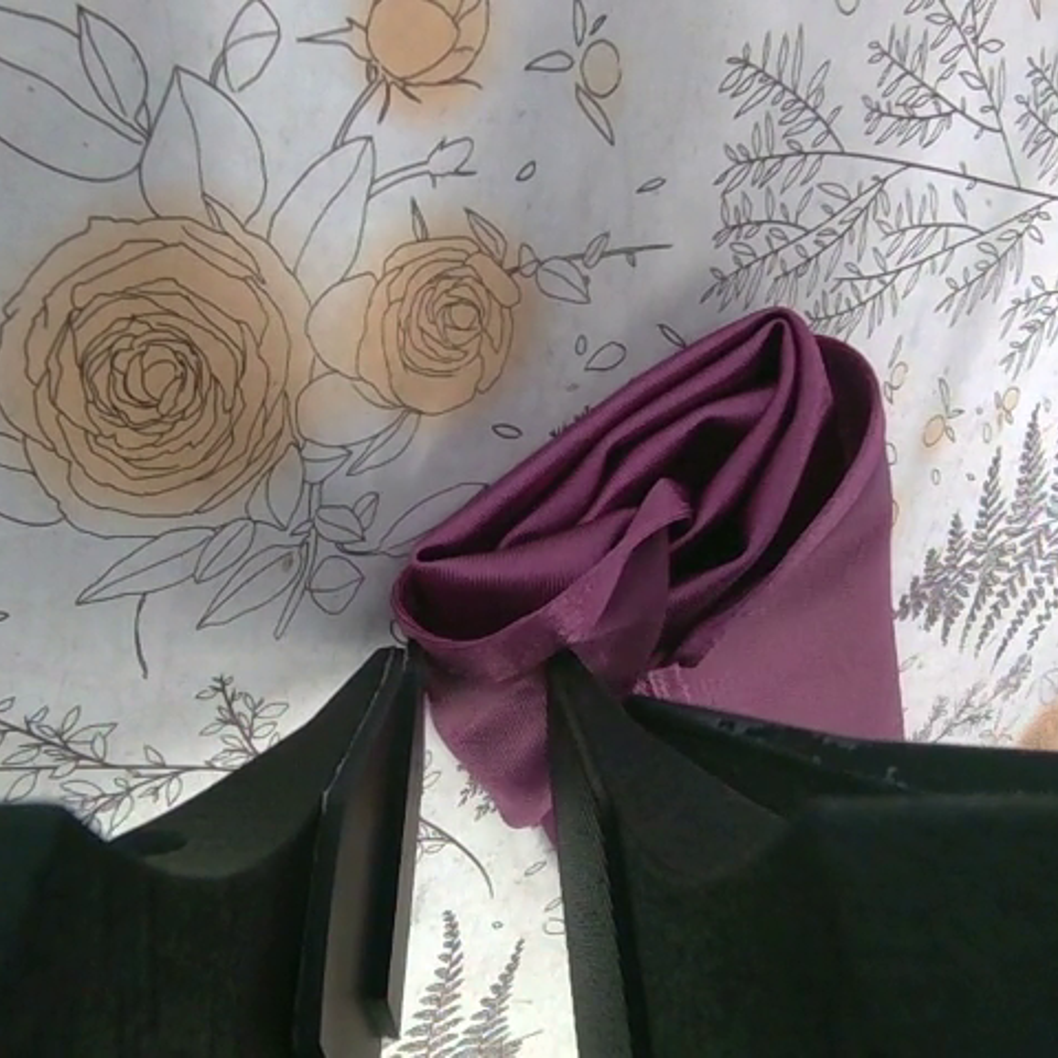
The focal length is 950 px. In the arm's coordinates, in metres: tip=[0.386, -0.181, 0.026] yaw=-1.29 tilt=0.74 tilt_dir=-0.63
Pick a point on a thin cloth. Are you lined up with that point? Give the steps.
Thin cloth: pixel (671, 549)
Spot straight below the gripper: (477, 658)
Error right in the picture ~ 0.028 m
Error up in the picture ~ 0.016 m
Picture right, in the arm's axes = (cos(yaw), sin(yaw)) = (cos(-1.29), sin(-1.29)) = (0.277, -0.961)
Picture up, in the arm's axes = (-sin(yaw), cos(yaw)) = (0.961, 0.277)
Move = error right * picture right + error up * picture up = 0.028 * (0.277, -0.961) + 0.016 * (0.961, 0.277) = (0.023, -0.022) m
Target = tip + move = (0.386, -0.181) + (0.023, -0.022) = (0.409, -0.203) m
Distance to move = sqrt(0.023**2 + (-0.022)**2) = 0.032 m
Lined up (within 0.02 m)? 0.032 >= 0.02, so no
